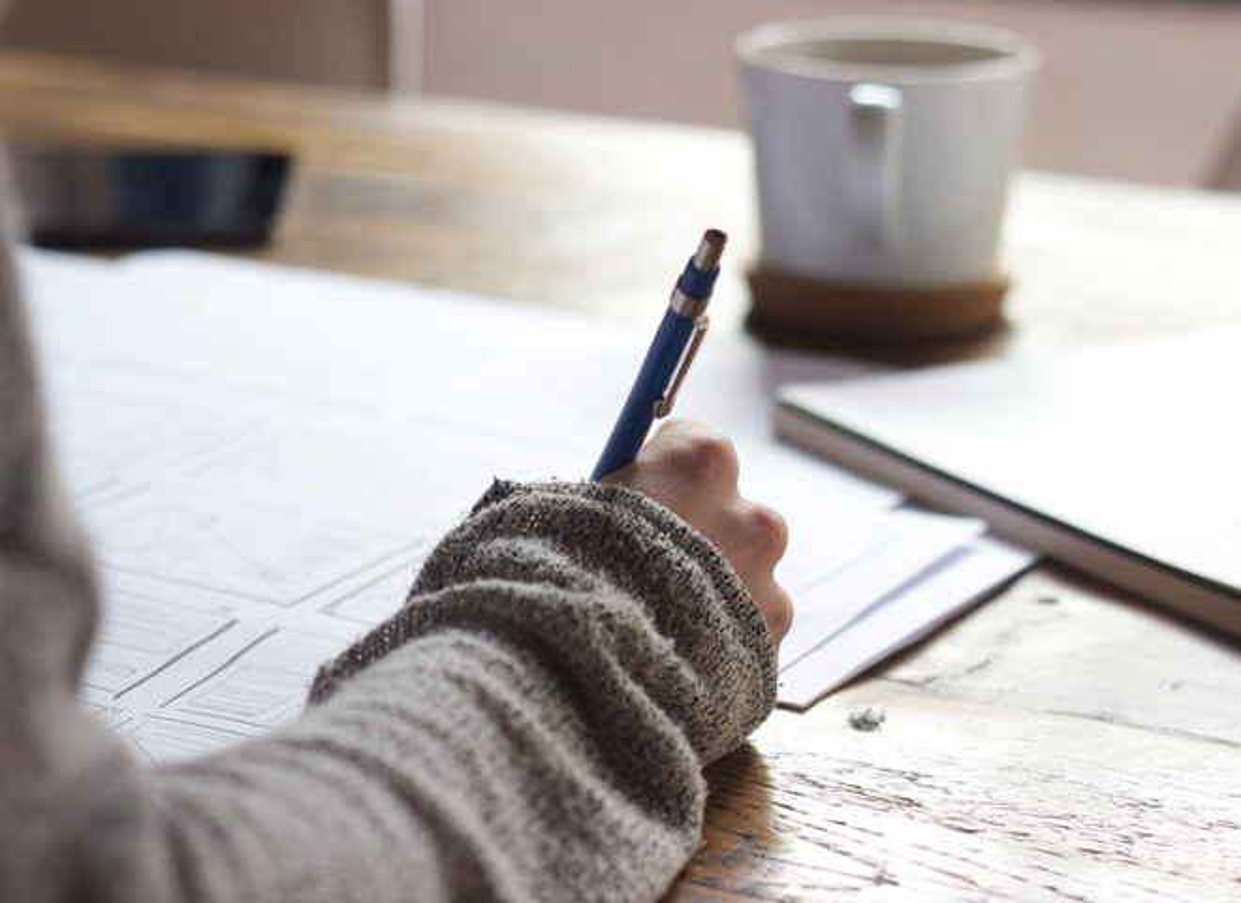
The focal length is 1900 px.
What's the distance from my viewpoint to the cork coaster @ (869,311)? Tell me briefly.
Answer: It's about 65.3 cm away.
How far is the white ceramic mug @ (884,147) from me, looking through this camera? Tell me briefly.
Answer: 61.6 cm, roughly.
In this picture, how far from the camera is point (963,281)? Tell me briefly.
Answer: Roughly 65.8 cm.
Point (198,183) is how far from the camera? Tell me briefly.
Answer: Approximately 79.8 cm.
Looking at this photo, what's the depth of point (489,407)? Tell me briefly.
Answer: 58.9 cm.
